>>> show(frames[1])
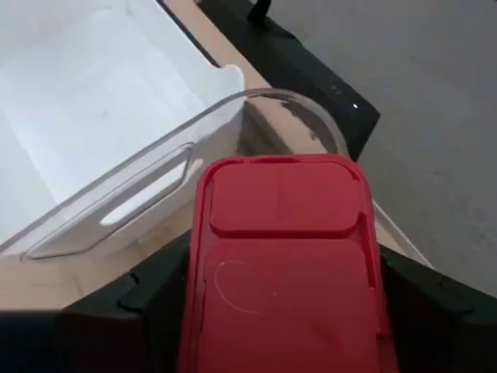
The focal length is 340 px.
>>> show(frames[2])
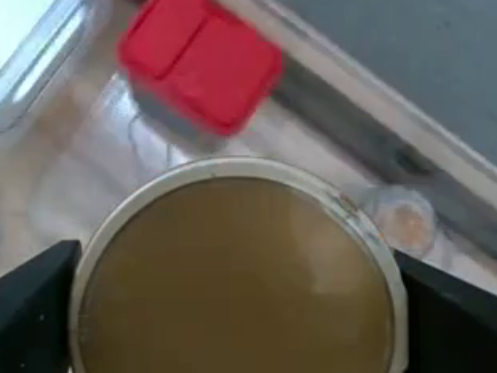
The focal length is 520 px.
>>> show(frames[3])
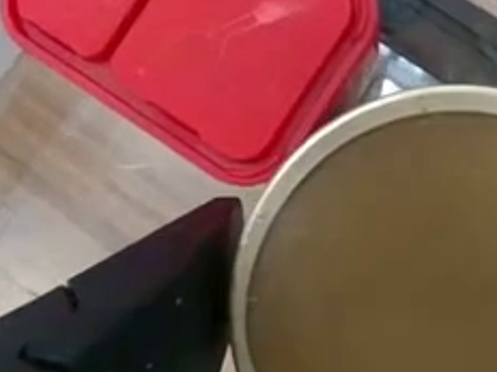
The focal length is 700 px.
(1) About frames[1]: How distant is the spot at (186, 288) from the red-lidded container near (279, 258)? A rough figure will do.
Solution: 25 mm
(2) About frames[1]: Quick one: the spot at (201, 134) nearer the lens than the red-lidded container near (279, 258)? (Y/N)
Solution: N
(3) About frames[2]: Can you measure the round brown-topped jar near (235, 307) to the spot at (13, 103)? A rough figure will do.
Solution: 180 mm
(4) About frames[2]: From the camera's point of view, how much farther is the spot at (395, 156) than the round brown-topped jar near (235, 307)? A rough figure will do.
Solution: 223 mm
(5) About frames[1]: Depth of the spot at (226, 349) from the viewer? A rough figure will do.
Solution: 71 mm
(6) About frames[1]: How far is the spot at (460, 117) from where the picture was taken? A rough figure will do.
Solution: 1226 mm
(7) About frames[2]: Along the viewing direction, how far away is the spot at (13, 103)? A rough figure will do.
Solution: 222 mm
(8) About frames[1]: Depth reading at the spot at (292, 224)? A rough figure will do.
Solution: 83 mm
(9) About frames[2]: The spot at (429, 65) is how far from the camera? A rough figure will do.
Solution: 1254 mm
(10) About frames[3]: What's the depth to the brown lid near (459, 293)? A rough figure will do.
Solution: 83 mm
